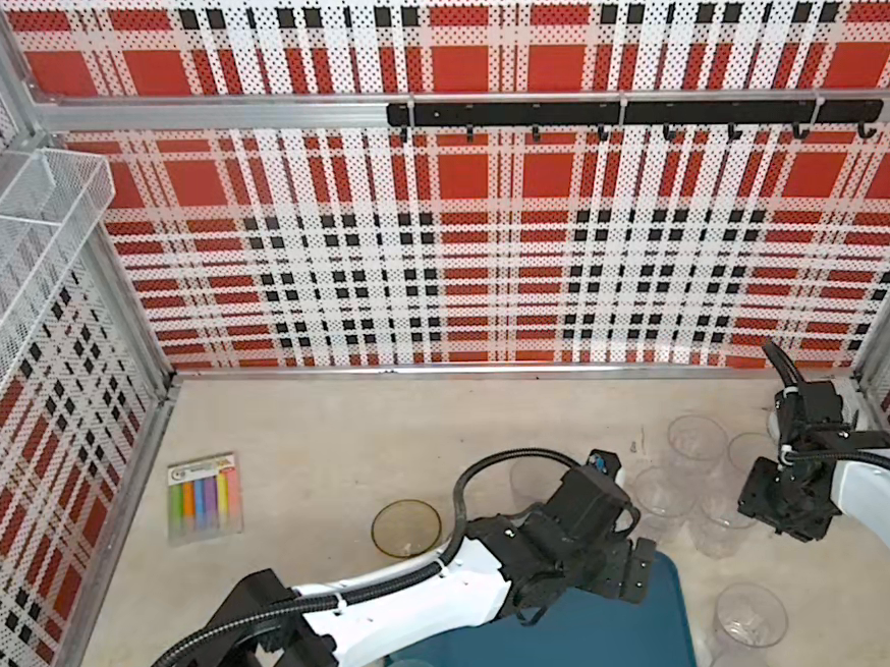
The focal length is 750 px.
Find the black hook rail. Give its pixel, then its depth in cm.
(411, 120), 90.0 cm
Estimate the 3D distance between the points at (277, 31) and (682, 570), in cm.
82.2
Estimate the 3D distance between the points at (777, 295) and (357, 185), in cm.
66.6
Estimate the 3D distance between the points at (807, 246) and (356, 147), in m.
0.664
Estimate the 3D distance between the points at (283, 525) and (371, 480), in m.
0.146
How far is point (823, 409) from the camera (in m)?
0.767
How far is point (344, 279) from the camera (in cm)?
115.1
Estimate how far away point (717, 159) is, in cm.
99.2
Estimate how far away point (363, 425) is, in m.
1.148
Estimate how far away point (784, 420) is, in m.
0.791
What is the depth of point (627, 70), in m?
0.896
